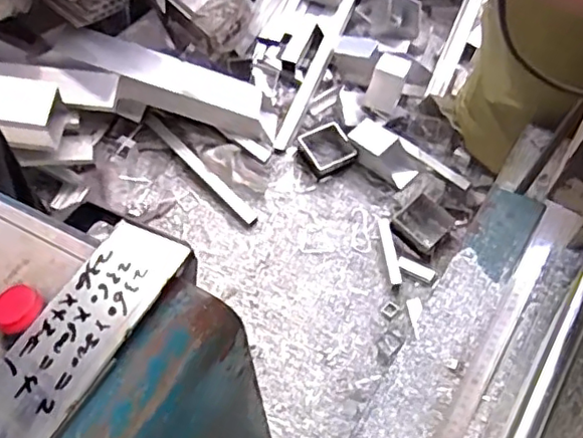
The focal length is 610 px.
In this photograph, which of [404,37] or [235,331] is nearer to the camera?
[235,331]

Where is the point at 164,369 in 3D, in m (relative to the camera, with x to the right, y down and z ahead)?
(-0.066, 0.078, 0.316)

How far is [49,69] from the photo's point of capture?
4.199 ft

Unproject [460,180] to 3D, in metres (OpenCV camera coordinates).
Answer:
(0.378, -0.086, 1.363)

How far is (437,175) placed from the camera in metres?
1.369

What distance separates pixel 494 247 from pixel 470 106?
45.4 centimetres

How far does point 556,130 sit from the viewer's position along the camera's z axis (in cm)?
112.0

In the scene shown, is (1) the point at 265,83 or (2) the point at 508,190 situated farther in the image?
(1) the point at 265,83

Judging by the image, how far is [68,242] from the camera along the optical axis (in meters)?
0.384

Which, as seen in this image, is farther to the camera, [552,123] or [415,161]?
[415,161]

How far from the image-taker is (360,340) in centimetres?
122.6

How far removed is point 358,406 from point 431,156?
582 mm

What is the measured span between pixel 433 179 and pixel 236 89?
1.624 feet

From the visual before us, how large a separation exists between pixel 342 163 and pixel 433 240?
266 mm

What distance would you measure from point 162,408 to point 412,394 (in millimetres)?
636

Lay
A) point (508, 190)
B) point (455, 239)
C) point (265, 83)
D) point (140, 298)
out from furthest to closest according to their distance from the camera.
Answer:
1. point (265, 83)
2. point (455, 239)
3. point (508, 190)
4. point (140, 298)

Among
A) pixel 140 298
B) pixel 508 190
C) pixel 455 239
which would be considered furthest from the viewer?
pixel 455 239

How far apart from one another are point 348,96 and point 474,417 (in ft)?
3.130

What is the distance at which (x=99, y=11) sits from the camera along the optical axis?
1283 millimetres

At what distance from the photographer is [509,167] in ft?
3.744

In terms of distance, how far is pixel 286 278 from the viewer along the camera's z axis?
1.285 meters

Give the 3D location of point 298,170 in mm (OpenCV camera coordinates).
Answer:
(15, -111, 1394)

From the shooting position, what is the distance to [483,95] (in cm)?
125.9
